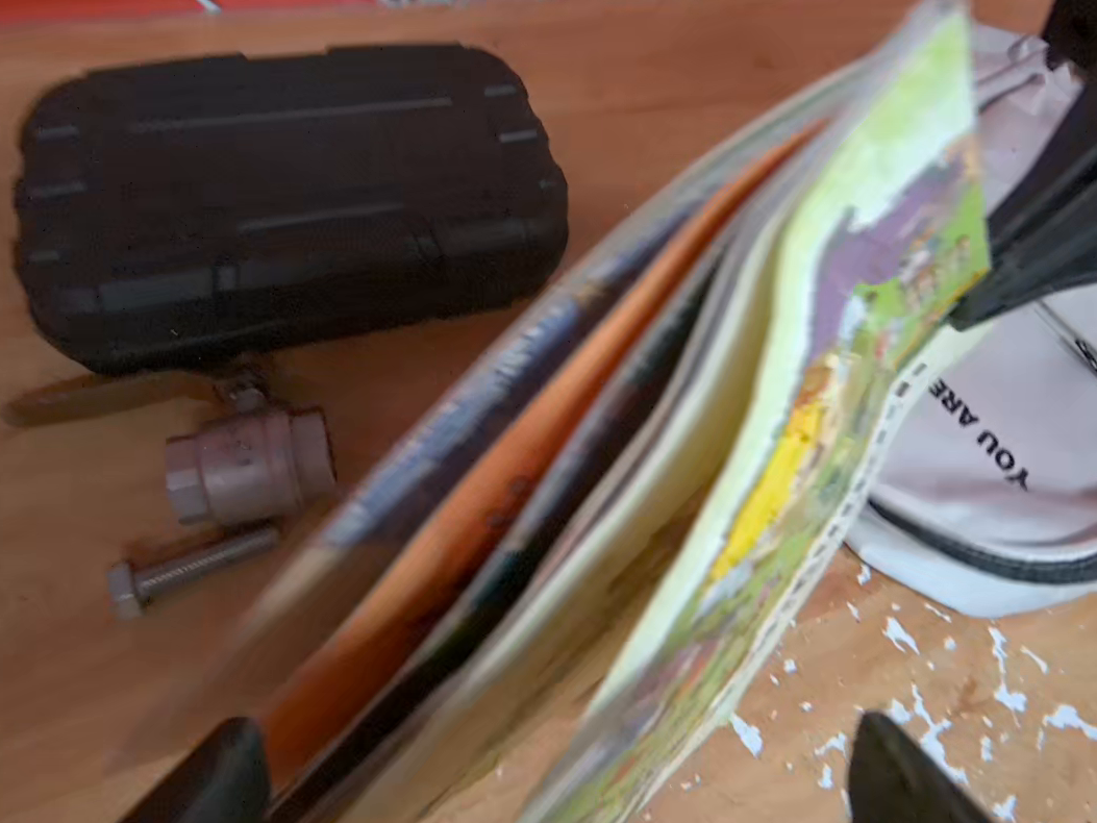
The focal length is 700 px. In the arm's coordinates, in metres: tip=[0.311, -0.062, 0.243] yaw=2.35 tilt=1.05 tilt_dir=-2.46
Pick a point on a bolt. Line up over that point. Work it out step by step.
Bolt: at (165, 576)
Going straight down, the gripper lands at: (462, 810)
Gap right in the image ~ -0.128 m
Gap up in the image ~ 0.076 m
Image right, in the arm's axes = (cos(yaw), sin(yaw)) = (cos(2.35), sin(2.35)) = (-0.703, 0.711)
Image up, in the arm's axes = (-sin(yaw), cos(yaw)) = (-0.711, -0.703)
Move = gap right * image right + gap up * image up = -0.128 * (-0.703, 0.711) + 0.076 * (-0.711, -0.703) = (0.036, -0.144) m
Goal = tip + move = (0.311, -0.062) + (0.036, -0.144) = (0.347, -0.206) m
Length of the move = sqrt(0.036**2 + (-0.144)**2) = 0.148 m
Already lined up (within 0.02 m)? 0.148 >= 0.02, so no
